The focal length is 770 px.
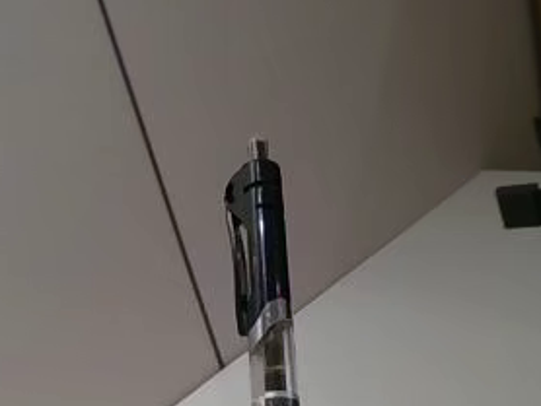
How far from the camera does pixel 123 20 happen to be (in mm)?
576

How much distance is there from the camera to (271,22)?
683 mm

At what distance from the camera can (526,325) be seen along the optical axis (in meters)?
0.56

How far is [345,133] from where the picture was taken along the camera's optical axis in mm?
765

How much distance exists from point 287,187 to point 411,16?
25.1cm

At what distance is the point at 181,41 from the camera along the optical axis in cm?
61.6

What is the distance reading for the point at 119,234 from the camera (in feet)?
1.93

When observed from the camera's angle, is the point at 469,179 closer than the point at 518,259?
No

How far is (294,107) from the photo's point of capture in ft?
2.33

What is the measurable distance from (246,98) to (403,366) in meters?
0.27

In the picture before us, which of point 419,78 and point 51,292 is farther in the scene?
point 419,78

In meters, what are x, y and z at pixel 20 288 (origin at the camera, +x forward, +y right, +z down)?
(0.534, -0.177, 0.061)

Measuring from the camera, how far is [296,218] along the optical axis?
725 mm

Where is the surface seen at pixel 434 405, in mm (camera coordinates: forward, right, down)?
(503, 108, 134)

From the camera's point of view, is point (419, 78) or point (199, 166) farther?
point (419, 78)

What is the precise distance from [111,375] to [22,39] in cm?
26.1

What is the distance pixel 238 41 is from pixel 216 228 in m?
0.16
